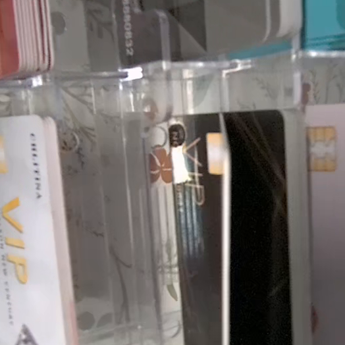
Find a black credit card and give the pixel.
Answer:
(258, 259)

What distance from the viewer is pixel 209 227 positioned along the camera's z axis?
130 mm

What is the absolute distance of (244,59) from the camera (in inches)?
4.59

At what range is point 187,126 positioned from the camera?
0.134 metres

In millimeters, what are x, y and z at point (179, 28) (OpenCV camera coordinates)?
(2, -38, 126)

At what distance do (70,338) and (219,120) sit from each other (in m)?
0.070

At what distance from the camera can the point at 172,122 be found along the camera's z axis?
14.0 cm

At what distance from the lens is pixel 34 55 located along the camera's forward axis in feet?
0.404

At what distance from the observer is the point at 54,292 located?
12.9 centimetres

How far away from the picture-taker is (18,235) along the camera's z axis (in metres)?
0.138

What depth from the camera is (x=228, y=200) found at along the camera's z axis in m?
0.120

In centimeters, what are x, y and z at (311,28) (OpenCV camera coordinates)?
(3.4, -3.3, 10.6)

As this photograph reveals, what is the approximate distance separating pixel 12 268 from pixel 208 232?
60 millimetres
